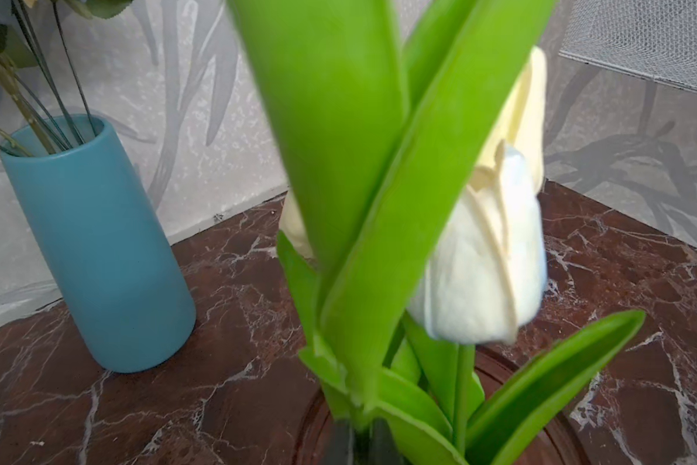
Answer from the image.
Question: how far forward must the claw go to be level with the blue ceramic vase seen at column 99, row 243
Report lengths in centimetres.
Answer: 20.3

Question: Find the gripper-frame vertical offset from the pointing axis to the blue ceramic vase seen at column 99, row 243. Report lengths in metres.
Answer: down by 0.065

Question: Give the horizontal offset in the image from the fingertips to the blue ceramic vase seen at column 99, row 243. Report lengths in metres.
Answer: left by 0.199

